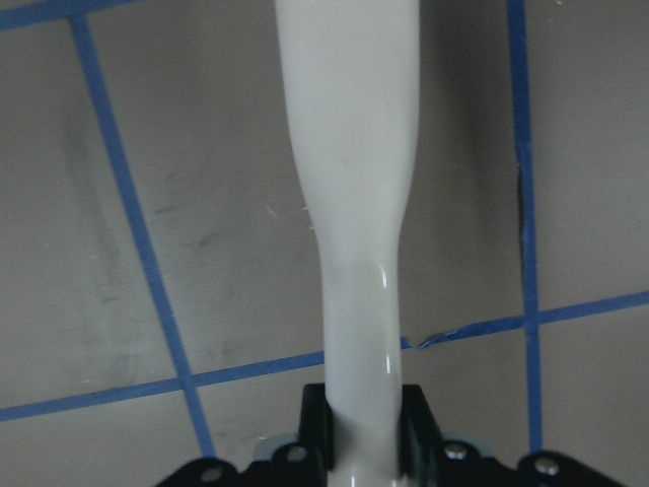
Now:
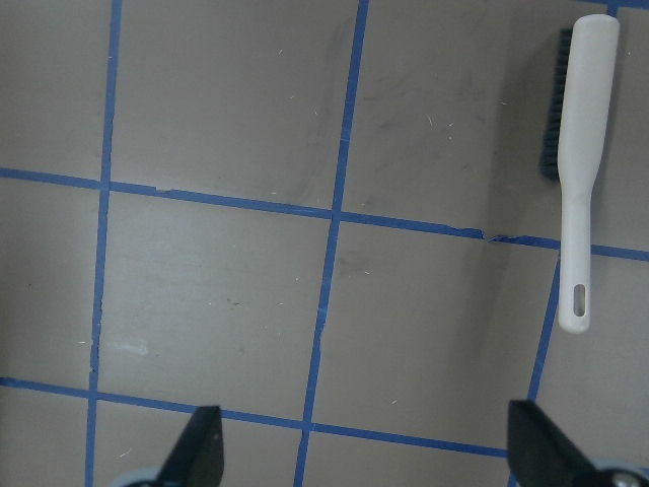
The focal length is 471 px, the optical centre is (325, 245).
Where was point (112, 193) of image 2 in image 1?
out of view
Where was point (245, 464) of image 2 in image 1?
out of view
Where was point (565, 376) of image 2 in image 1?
hidden
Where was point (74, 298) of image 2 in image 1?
out of view
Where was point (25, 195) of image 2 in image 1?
out of view
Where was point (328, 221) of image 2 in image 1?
[180, 393]
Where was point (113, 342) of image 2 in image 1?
out of view
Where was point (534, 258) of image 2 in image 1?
[491, 349]
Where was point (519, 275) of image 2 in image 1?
[477, 377]
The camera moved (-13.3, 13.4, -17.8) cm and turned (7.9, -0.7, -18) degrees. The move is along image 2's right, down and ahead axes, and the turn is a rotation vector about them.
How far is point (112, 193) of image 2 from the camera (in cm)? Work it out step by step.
Match in image 1: out of view, so can't triangulate
Depth by eye ≈ 49.4 cm
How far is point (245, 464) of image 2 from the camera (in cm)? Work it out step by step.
Match in image 1: out of view, so can't triangulate
Depth by eye ≈ 53.9 cm
